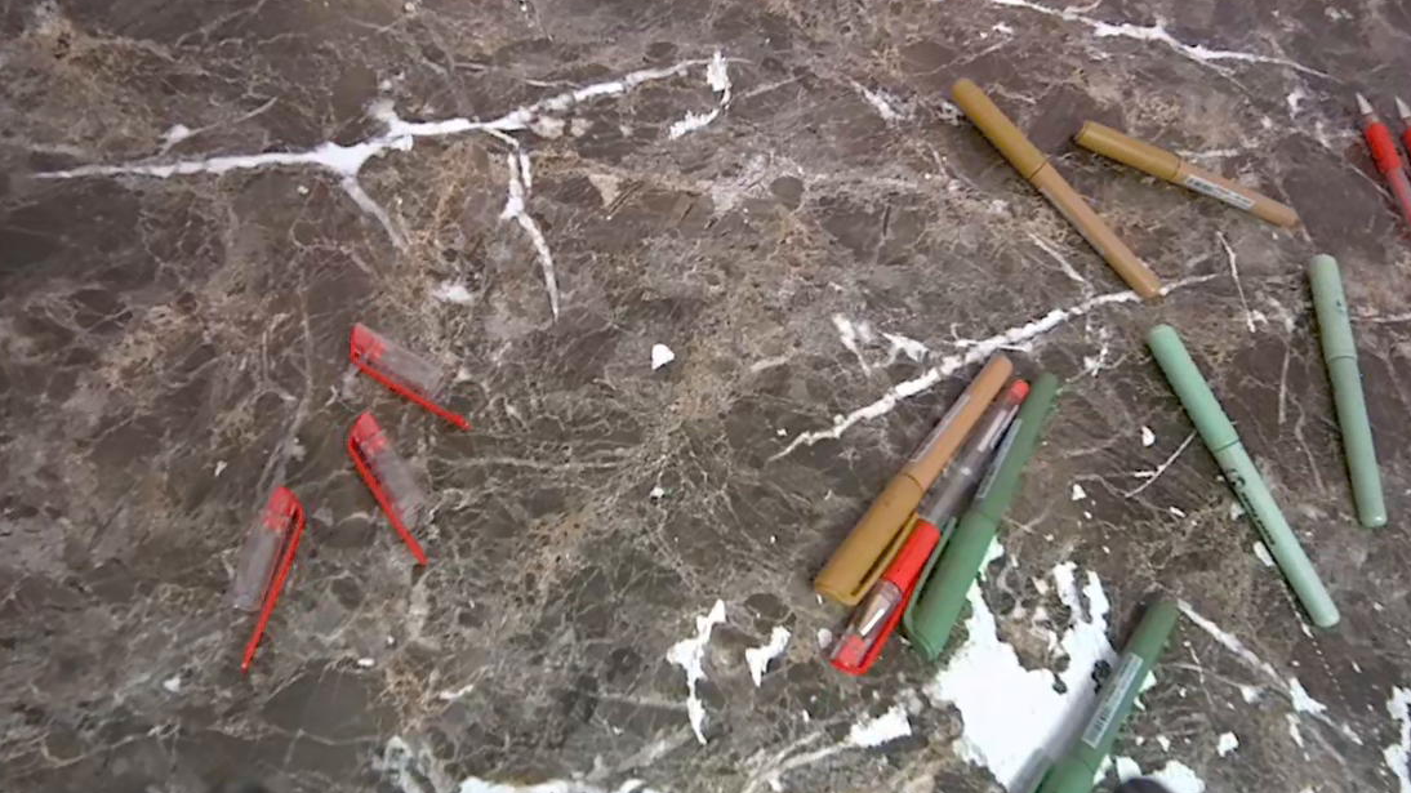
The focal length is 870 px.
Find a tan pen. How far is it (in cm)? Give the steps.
Pixel: (974, 103)
Opposite edges: (954, 83), (1158, 295)
Size in the image = √((1158 − 954)² + (295 − 83)²) = 294 px
Actual size ≈ 14.1 cm
Distance = focal length × actual size ÷ size in the image = 870 × 14.1 ÷ 294 = 41.7 cm
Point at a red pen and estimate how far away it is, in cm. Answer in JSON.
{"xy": [1378, 136], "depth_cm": 53.4}
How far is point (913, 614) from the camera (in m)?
0.324
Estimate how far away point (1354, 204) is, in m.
0.512
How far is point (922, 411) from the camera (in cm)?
36.9
